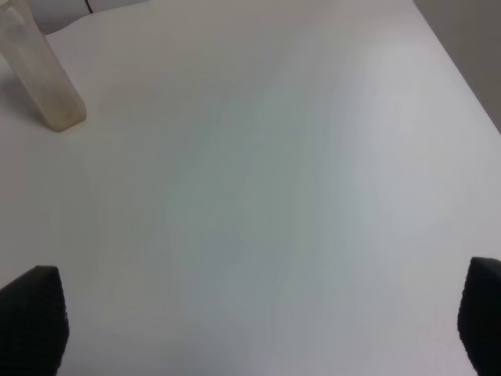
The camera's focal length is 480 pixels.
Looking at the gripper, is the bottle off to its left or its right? left
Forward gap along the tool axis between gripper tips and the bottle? 40.0 cm
